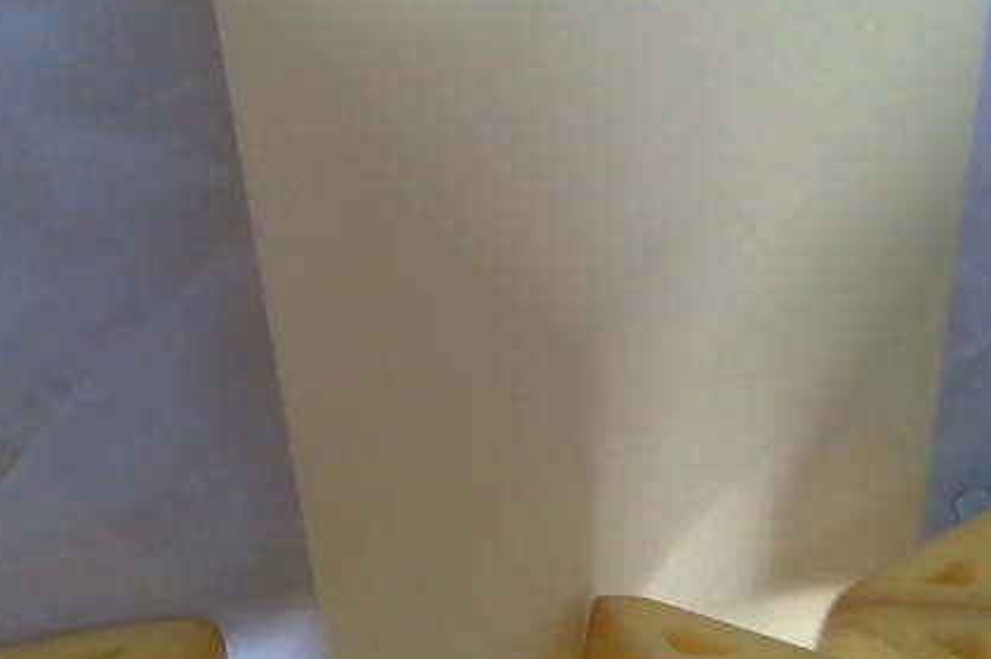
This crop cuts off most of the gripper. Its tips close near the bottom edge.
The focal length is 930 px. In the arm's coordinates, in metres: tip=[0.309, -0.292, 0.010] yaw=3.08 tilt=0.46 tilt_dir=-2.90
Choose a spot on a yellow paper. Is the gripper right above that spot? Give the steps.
Yellow paper: at (603, 17)
Spot straight below the gripper: (390, 639)
Offset right in the image: about 0.018 m
Offset up in the image: about 0.060 m
Image right, in the arm's axes = (cos(yaw), sin(yaw)) = (cos(3.08), sin(3.08)) = (-0.998, 0.062)
Image up, in the arm's axes = (-sin(yaw), cos(yaw)) = (-0.062, -0.998)
Move = offset right * image right + offset up * image up = 0.018 * (-0.998, 0.062) + 0.060 * (-0.062, -0.998) = (-0.022, -0.059) m
Target = tip + move = (0.309, -0.292) + (-0.022, -0.059) = (0.287, -0.351) m
Distance to move = sqrt((-0.022)^2 + (-0.059)^2) = 0.063 m
Lined up (within 0.02 m)? 0.063 >= 0.02, so no
